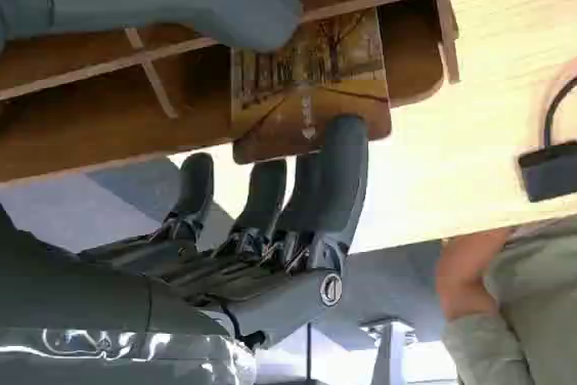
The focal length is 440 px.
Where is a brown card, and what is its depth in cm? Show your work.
Pixel: (307, 83)
Edge pixels: (231, 101), (384, 72)
Size in pixels = √((384 - 231)² + (101 - 72)²) = 156 px
Actual size ≈ 5.3 cm
Depth = focal length · actual size / size in pixels = 440 · 5.3 / 156 = 14.9 cm
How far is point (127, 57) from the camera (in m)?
0.144
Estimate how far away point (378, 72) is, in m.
0.144
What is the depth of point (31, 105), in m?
0.195
